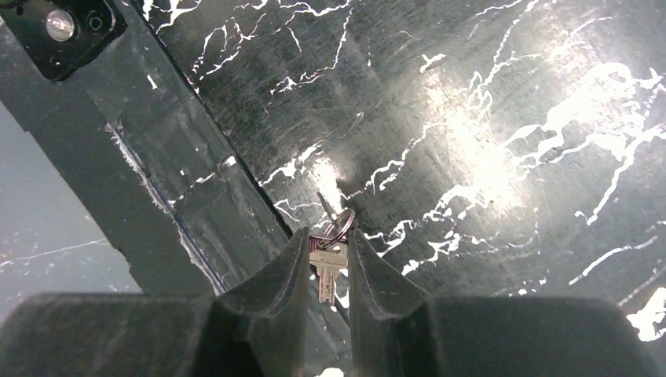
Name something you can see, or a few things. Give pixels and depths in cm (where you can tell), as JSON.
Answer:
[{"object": "black taped bar", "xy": [156, 195], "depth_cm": 23.8}, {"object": "small silver key", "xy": [327, 263]}]

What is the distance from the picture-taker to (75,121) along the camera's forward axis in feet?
0.786

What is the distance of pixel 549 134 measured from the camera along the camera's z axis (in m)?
0.197

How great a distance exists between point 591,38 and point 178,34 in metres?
0.246

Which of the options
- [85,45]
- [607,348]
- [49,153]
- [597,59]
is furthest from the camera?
[49,153]

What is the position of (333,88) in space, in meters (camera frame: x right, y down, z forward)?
(0.000, -0.064, 0.211)

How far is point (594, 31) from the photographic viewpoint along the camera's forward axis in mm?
186

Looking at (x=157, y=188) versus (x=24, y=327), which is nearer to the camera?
(x=24, y=327)

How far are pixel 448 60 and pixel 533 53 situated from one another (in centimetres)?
4.7

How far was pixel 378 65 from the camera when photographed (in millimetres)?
205

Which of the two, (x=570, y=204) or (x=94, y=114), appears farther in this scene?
(x=94, y=114)

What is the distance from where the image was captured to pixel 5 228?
0.261m

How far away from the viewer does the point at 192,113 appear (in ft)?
0.749

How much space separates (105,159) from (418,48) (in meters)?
0.225

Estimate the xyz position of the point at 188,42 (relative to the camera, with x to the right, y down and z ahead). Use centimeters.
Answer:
(-9.4, -9.7, 21.9)

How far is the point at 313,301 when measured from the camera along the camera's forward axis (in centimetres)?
23.7

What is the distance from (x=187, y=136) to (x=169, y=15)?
0.256 ft

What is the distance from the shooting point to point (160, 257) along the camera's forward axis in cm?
24.5
